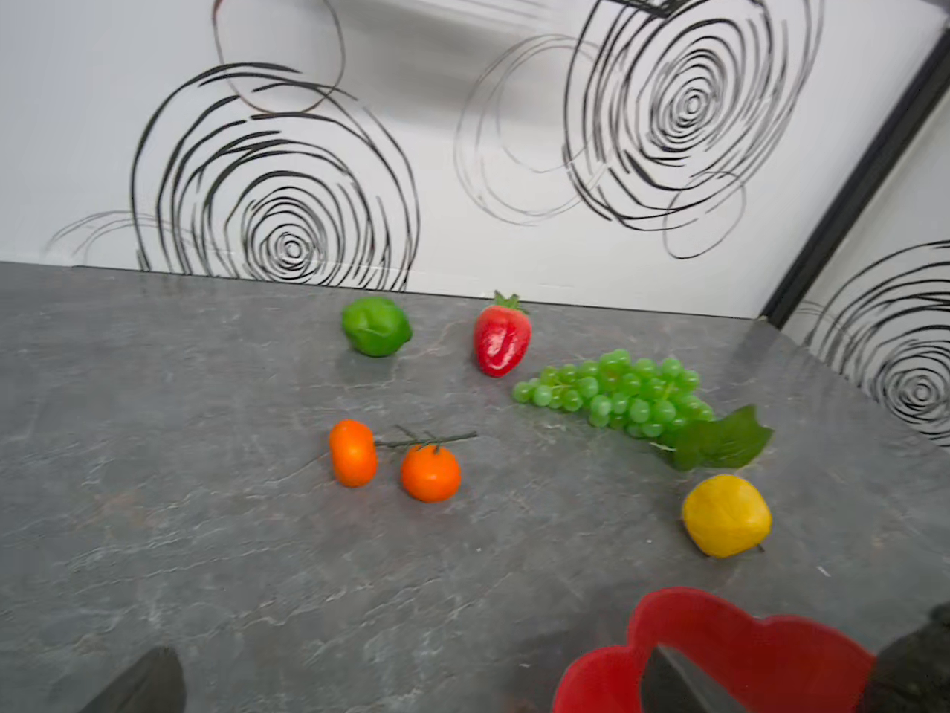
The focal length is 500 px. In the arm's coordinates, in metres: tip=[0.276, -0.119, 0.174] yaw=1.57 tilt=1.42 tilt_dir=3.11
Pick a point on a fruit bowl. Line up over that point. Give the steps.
Fruit bowl: at (783, 664)
Going straight down, the gripper lands: below the picture
Offset right in the picture ≈ 0.239 m
Offset up in the picture ≈ 0.090 m
Picture right, in the arm's axes = (cos(yaw), sin(yaw)) = (cos(1.57), sin(1.57)) = (0.001, 1.000)
Picture up, in the arm's axes = (-sin(yaw), cos(yaw)) = (-1.000, 0.001)
Move = offset right × picture right + offset up × picture up = 0.239 × (0.001, 1.000) + 0.090 × (-1.000, 0.001) = (-0.090, 0.239) m
Target = tip + move = (0.276, -0.119) + (-0.090, 0.239) = (0.186, 0.120) m
Length of the move = √((-0.090)² + 0.239²) = 0.255 m
Lined up before moving (within 0.02 m)? 0.255 ≥ 0.02, so no
